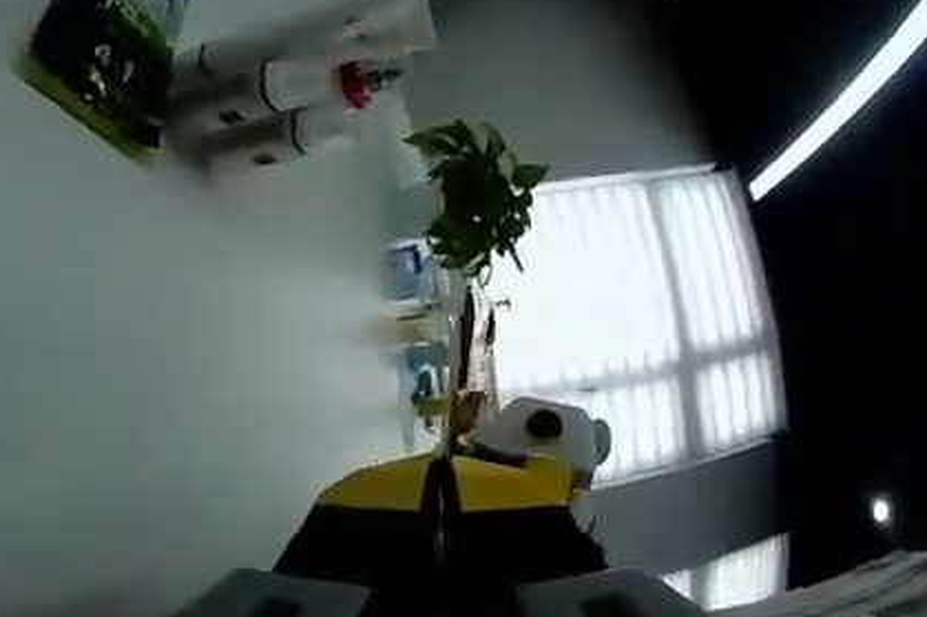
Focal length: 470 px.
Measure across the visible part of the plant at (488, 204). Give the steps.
Real size: about 31.8 cm
Edge pixels: (472, 129), (498, 252)
Size in the image = sqrt((498 - 472)^2 + (252 - 129)^2) = 126 px
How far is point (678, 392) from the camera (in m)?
2.220
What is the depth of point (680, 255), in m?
2.419
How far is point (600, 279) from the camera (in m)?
2.437
